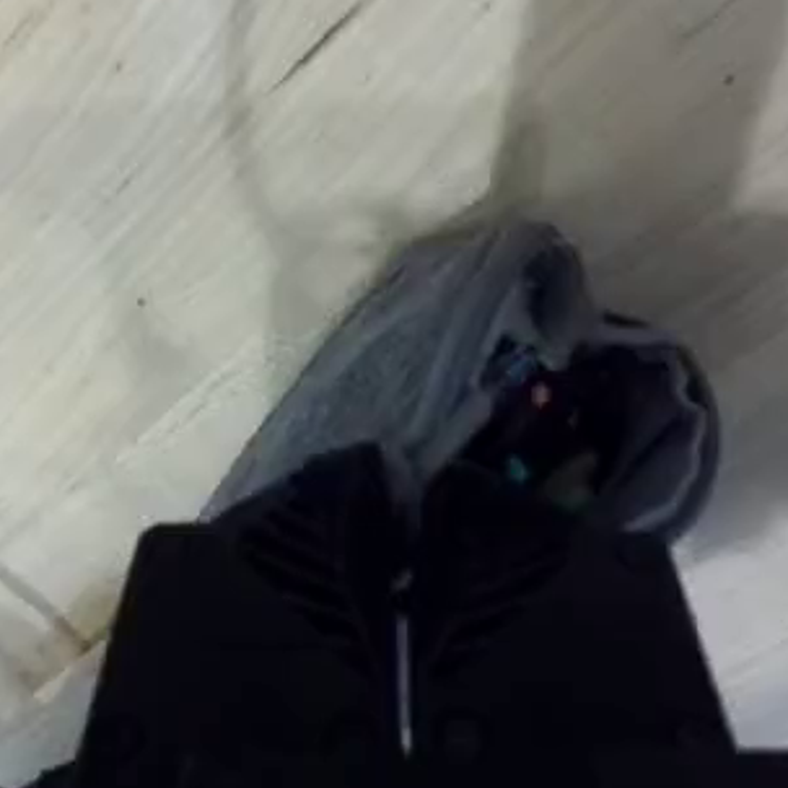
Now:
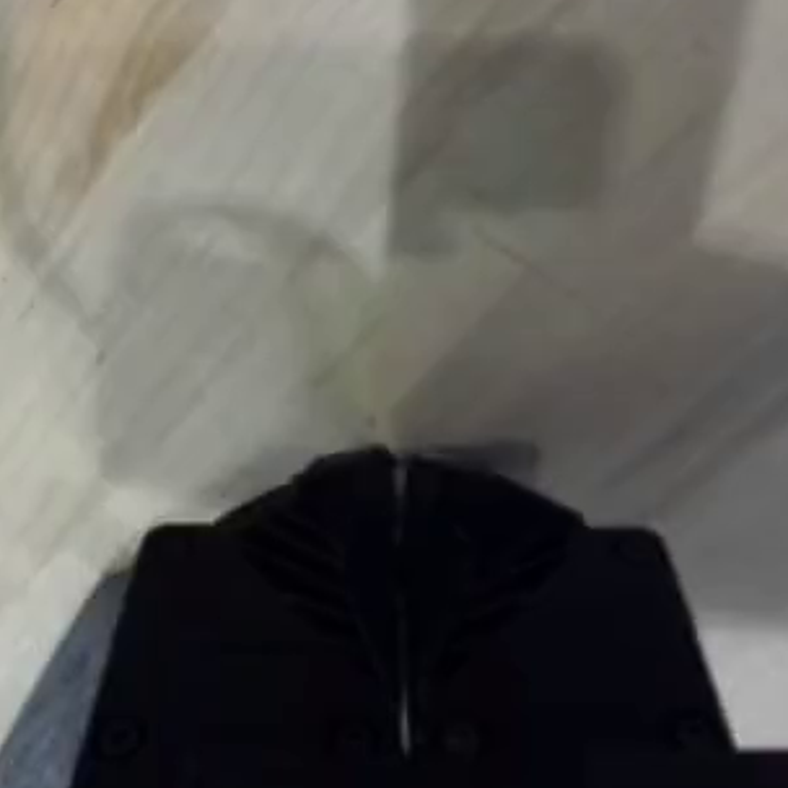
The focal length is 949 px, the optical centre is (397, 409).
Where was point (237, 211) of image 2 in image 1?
out of view
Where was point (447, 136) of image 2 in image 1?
out of view
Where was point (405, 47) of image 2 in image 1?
out of view
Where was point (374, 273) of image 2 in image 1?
out of view
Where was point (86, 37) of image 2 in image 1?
out of view
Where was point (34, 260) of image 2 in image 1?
out of view
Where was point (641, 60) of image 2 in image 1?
out of view
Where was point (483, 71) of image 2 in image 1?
out of view
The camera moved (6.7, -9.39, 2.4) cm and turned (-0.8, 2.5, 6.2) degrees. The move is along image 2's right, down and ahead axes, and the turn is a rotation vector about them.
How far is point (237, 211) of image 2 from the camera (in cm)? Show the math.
In image 1: out of view, so can't triangulate
Estimated depth ~ 19.4 cm
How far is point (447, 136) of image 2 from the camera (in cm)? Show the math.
In image 1: out of view, so can't triangulate
Estimated depth ~ 18.2 cm
